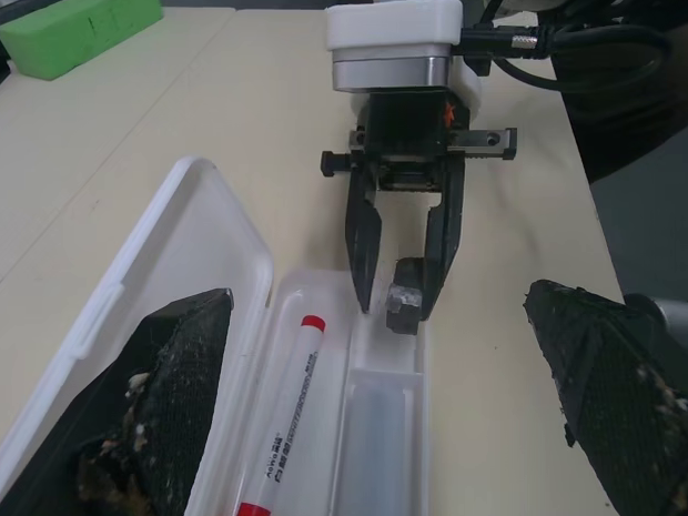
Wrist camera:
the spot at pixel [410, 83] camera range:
147mm.
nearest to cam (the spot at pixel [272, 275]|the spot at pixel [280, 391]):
The spot at pixel [280, 391].
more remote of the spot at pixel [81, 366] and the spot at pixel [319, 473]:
The spot at pixel [319, 473].
